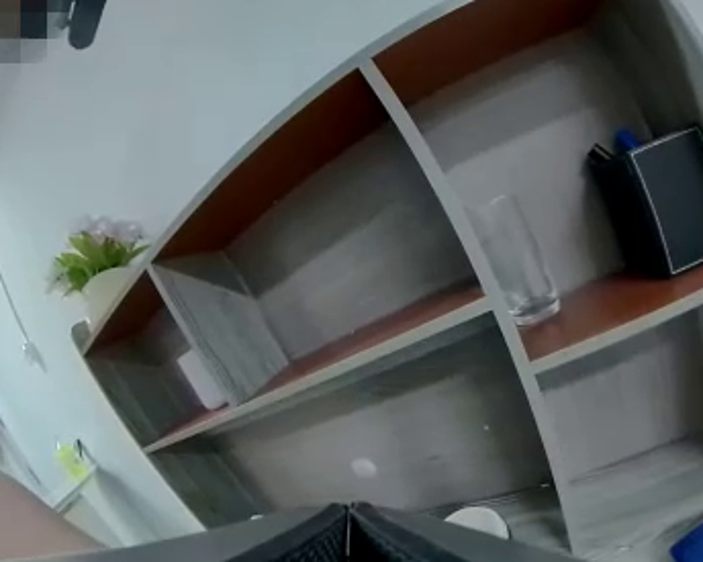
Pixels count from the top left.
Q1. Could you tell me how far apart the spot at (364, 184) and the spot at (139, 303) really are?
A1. The distance of the spot at (364, 184) from the spot at (139, 303) is about 37.9 cm.

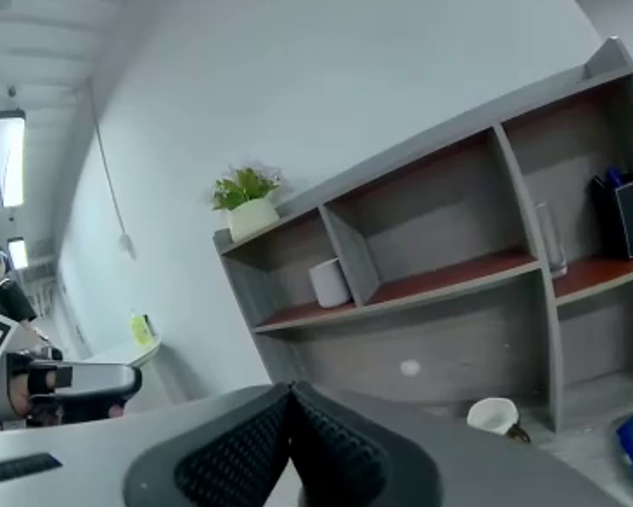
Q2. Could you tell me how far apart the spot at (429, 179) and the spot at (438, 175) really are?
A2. The distance of the spot at (429, 179) from the spot at (438, 175) is about 1.8 cm.

